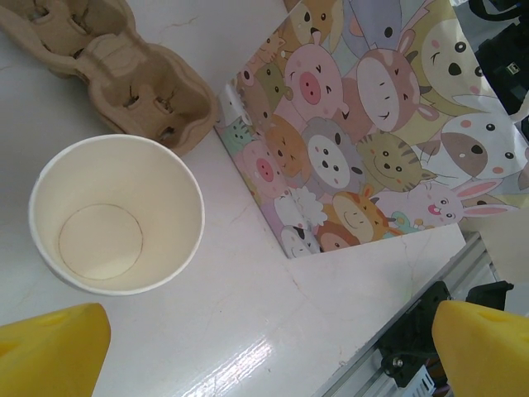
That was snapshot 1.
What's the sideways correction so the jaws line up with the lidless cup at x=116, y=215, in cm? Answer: 12.5 centimeters to the left
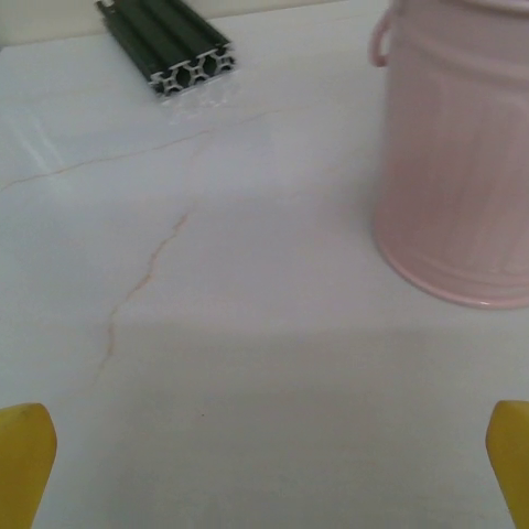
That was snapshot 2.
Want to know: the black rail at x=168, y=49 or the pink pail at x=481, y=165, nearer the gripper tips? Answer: the pink pail
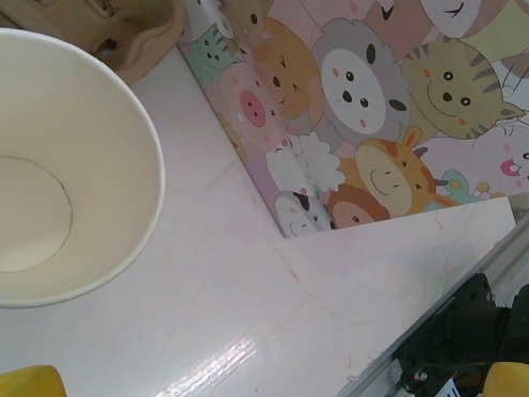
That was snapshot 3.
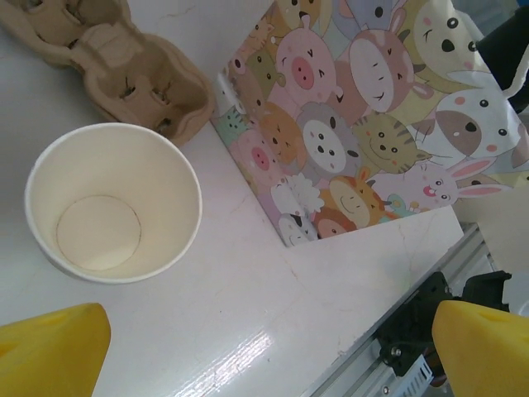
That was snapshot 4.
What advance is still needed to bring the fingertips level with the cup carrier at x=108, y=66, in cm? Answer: 23.5 centimeters
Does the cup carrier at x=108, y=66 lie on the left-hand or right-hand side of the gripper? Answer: left
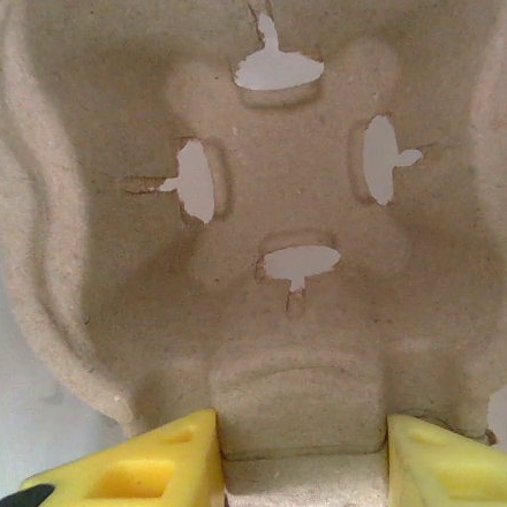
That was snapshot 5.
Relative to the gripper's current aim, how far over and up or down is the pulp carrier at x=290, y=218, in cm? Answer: 0.4 centimeters to the left, then 3.3 centimeters up
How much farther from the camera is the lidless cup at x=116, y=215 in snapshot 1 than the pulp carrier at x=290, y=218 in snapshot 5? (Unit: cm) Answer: 15.1 centimeters
